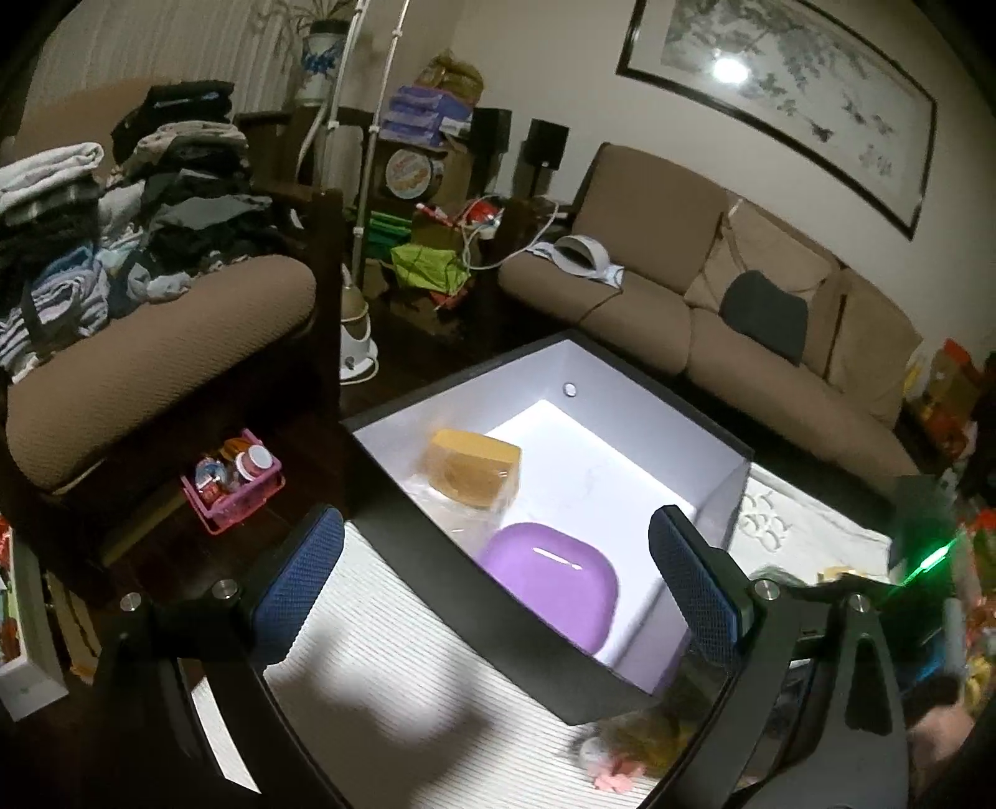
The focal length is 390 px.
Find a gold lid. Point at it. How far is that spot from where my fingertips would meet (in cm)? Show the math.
Where the fingertips would meet: at (494, 501), depth ≈ 13.1 cm
Gold lid: at (474, 470), depth ≈ 37.3 cm
Ahead = object depth - fingertip depth = 37.3 - 13.1 = 24.2 cm
Right of the fingertips ≈ -2.0 cm
Down from the fingertips ≈ 3.4 cm
Total distance = √(ahead² + right² + down²) = √(24.2² + (-2.0)² + 3.4²) = 24.5 cm
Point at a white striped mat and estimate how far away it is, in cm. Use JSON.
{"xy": [386, 673], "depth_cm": 23.4}
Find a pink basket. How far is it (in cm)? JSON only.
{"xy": [234, 489], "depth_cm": 64.3}
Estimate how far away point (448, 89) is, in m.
1.360
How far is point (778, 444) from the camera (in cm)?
93.9
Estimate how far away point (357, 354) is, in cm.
118.2
